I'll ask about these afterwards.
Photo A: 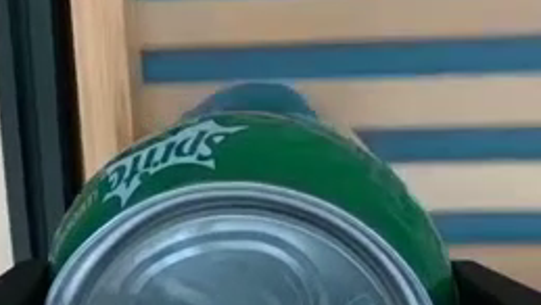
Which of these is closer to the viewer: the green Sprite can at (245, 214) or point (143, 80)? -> Looks like the green Sprite can at (245, 214).
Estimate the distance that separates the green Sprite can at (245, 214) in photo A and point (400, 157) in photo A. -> Around 13.0 cm.
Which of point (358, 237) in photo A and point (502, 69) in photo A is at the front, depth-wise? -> Should be point (358, 237) in photo A.
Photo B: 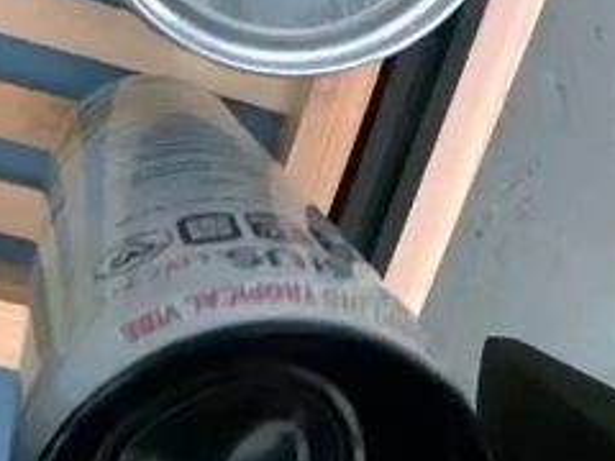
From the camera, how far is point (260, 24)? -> I'd say 8.8 cm.
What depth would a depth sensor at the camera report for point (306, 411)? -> Estimated at 8.4 cm.
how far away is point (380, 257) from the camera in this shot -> I'd estimate 23.7 cm.
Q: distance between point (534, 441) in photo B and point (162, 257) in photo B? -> Just about 4.6 cm.
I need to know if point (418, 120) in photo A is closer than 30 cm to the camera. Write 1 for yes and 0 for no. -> 1
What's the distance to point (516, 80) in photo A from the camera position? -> Approximately 20.2 cm.
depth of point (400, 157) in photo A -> I'd estimate 20.7 cm.
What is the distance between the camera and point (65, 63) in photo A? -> Estimated at 20.1 cm.
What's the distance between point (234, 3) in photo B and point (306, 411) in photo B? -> 4.3 cm
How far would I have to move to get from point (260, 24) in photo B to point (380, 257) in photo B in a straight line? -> Just about 15.4 cm.
